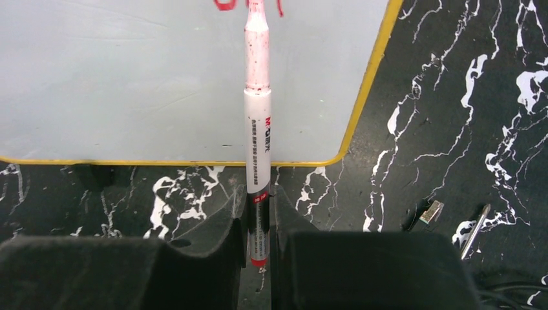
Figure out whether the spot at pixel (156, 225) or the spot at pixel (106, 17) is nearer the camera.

spot at pixel (106, 17)

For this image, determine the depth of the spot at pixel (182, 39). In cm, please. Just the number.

14.4

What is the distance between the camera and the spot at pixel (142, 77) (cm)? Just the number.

16.6

